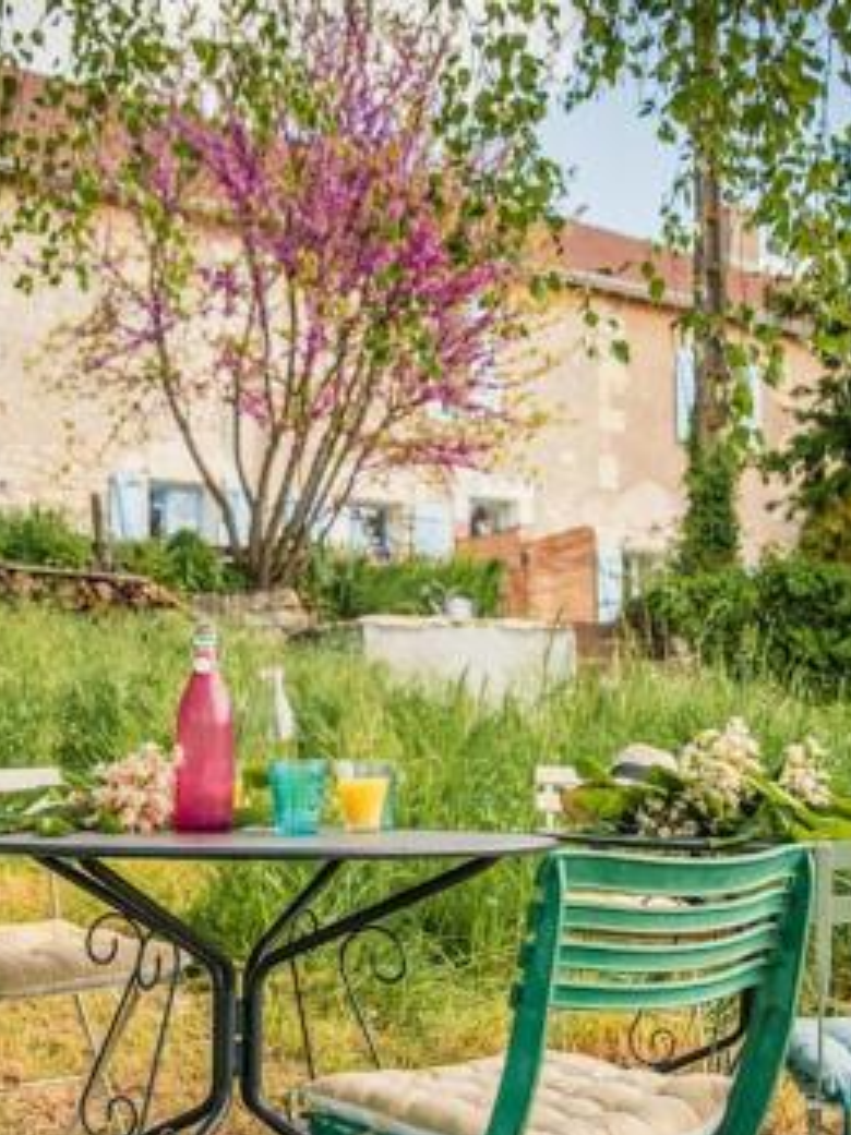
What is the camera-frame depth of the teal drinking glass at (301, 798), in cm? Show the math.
Edge pixels: (297, 759), (297, 836)
Physical size across the line of sight ≈ 14.3 cm
Size in pixels = 836 - 759 = 77 px
Focal length ≈ 1580 px
Distance = focal length · physical size / size in pixels = 1580 · 14.3 / 77 = 293.4 cm
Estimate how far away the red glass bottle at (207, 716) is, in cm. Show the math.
Edge pixels: (212, 628), (201, 833)
Physical size across the line of sight ≈ 39.2 cm
Size in pixels = √((212 - 201)² + (833 - 628)²) = 205 px
Distance = focal length · physical size / size in pixels = 1580 · 39.2 / 205 = 302.1 cm
